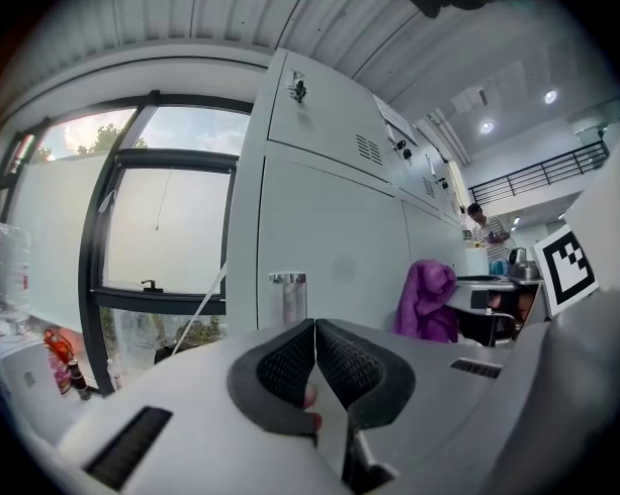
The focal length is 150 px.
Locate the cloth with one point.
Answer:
(425, 300)

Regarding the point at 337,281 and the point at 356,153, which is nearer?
the point at 337,281

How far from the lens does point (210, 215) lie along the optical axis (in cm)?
73.9

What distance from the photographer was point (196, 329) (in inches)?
26.70

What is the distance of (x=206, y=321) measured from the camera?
708 millimetres

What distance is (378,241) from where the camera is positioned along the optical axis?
24.0 cm

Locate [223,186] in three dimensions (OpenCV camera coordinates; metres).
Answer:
(-0.508, -0.357, 0.787)

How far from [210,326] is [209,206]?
67.2 centimetres

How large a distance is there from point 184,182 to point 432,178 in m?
1.197

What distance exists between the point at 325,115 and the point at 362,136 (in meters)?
0.095

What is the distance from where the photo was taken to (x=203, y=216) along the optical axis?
0.720 m

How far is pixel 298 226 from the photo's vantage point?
0.181m

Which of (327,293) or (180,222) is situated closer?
(327,293)

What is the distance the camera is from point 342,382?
0.239 ft

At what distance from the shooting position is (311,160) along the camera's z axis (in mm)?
206

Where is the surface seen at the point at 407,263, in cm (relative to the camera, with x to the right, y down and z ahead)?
(19.1, 3.1, 27.0)

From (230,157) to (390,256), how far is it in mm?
1024
